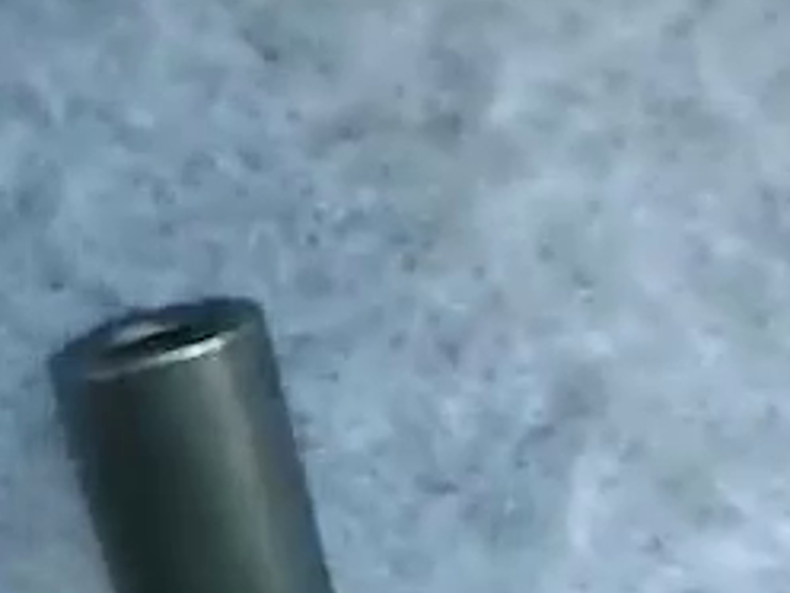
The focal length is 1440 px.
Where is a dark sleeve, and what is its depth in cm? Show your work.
Position in the image: (202, 524)
Edges: (103, 553), (310, 500)
Size in the image = √((310 − 103)² + (553 − 500)²) = 214 px
Real size ≈ 1.8 cm
Distance from the camera = focal length × real size / size in the image = 1440 × 1.8 / 214 = 12.1 cm
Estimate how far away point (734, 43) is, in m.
0.117
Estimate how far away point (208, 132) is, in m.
0.118
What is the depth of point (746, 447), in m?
0.129
